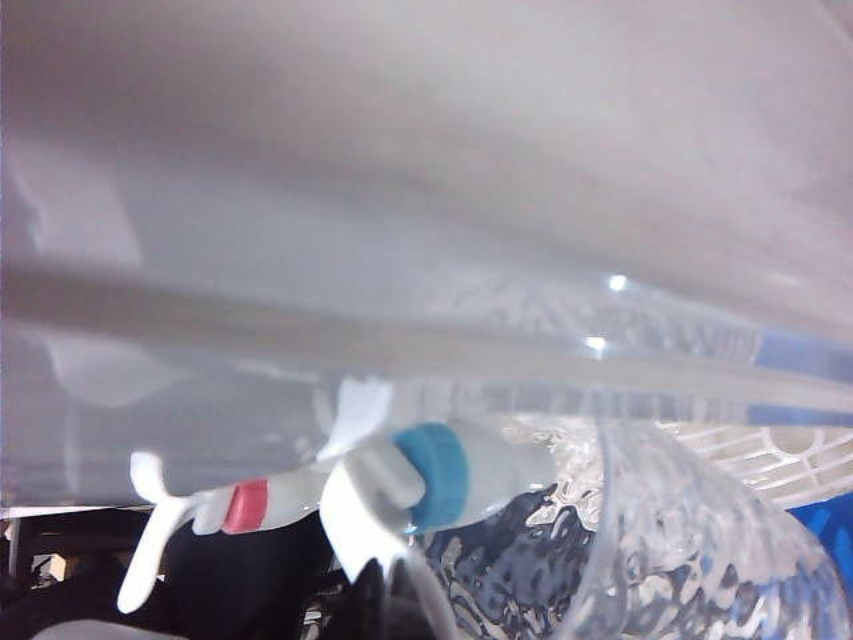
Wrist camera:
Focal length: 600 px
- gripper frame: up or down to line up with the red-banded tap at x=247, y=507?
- Go down.
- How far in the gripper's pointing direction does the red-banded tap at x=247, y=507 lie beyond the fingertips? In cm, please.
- 7.6 cm ahead.
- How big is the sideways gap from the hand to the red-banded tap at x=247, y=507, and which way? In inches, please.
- Something like 2.2 in to the left.
